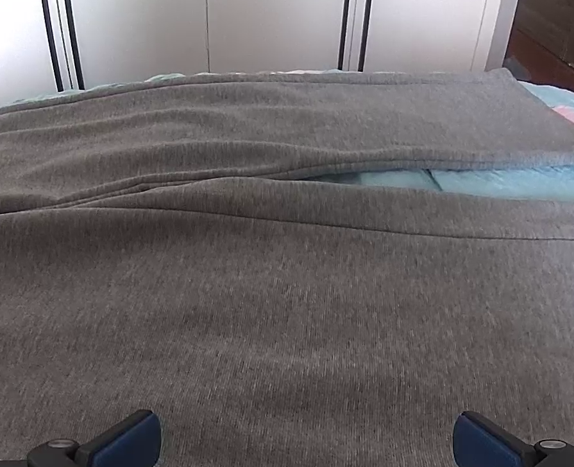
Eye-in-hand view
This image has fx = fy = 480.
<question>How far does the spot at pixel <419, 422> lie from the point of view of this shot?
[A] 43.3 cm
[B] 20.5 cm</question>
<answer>B</answer>
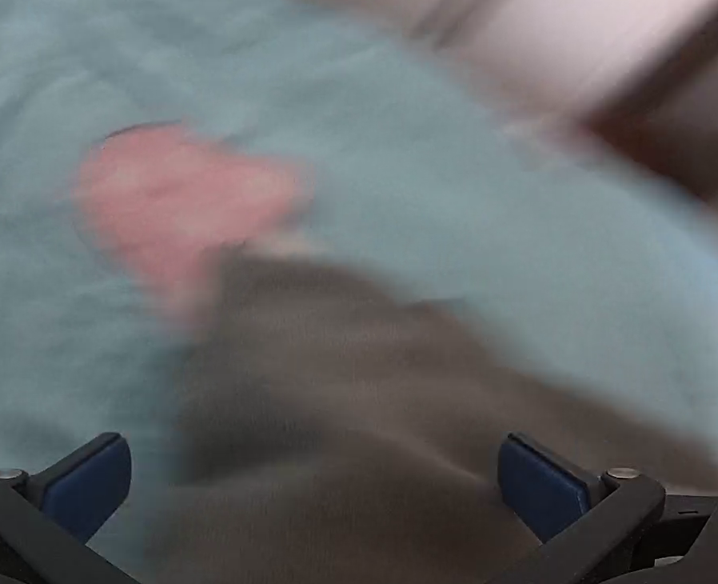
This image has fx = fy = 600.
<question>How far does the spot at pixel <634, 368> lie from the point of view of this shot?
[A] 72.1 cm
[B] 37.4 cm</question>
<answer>B</answer>
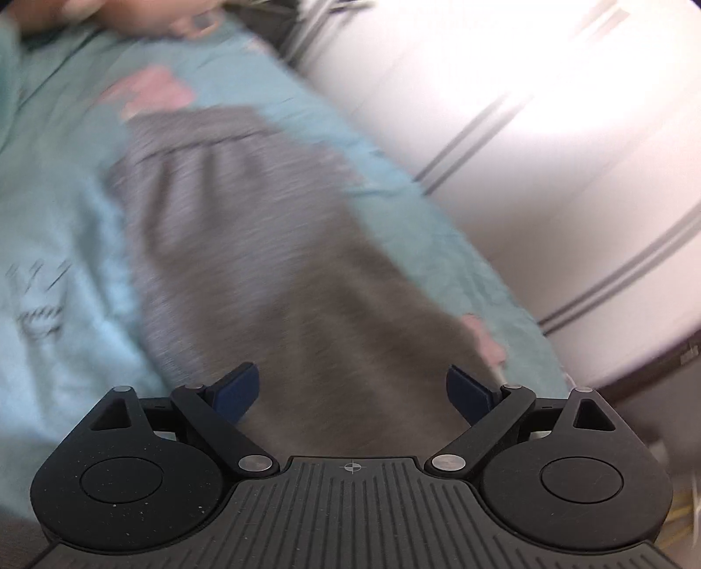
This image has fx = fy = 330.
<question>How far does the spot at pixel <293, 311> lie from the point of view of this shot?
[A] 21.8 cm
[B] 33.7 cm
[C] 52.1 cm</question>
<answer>A</answer>
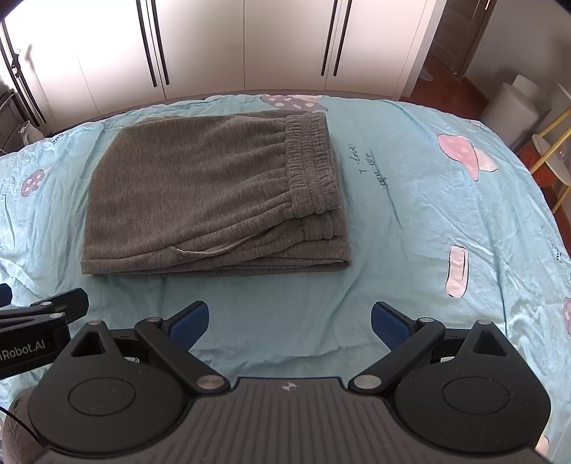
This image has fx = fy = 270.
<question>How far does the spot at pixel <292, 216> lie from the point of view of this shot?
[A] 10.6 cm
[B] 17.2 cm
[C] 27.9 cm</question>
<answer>C</answer>
